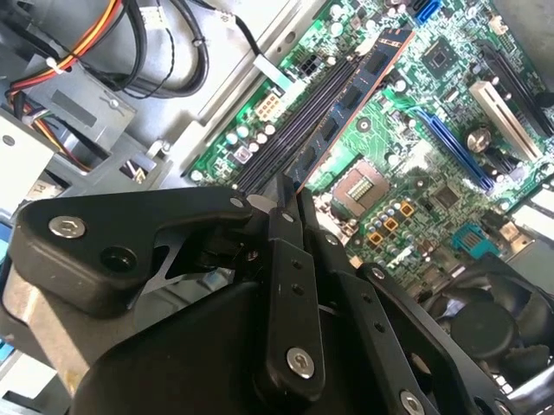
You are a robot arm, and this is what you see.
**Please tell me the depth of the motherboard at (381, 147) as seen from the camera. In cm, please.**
Approx. 27.8 centimeters

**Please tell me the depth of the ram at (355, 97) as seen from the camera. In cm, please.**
Approx. 14.4 centimeters

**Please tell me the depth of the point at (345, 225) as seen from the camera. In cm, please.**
Approx. 30.0 centimeters

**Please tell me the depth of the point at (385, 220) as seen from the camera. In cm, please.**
Approx. 29.9 centimeters

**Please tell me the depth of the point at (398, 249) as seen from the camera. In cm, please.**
Approx. 31.9 centimeters

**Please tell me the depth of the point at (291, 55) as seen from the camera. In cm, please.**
Approx. 24.4 centimeters

